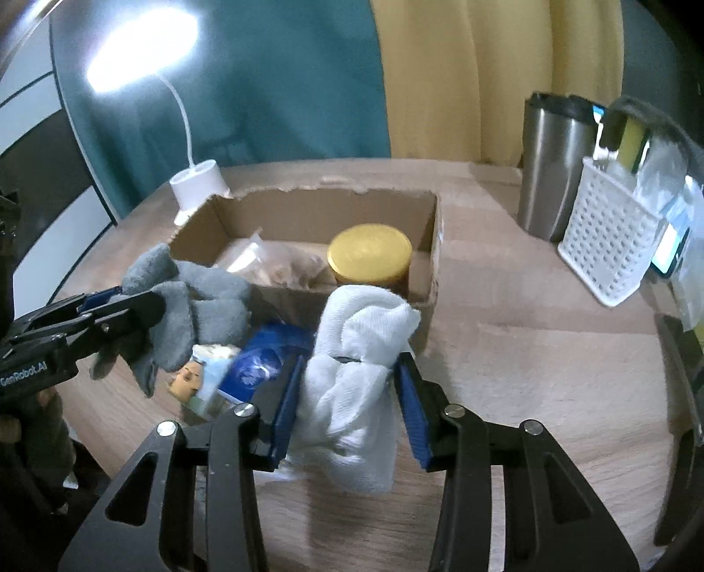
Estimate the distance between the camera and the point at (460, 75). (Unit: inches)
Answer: That's 11.3in.
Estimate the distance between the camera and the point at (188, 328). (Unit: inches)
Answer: That's 4.7in.
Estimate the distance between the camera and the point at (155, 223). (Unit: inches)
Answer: That's 16.3in.
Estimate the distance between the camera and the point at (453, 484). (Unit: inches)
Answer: That's 1.9in.
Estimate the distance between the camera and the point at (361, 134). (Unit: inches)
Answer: That's 17.0in.
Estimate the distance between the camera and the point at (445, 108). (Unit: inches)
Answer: That's 13.6in.
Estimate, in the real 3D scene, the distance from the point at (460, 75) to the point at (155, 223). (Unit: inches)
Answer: They're about 23.5in apart.
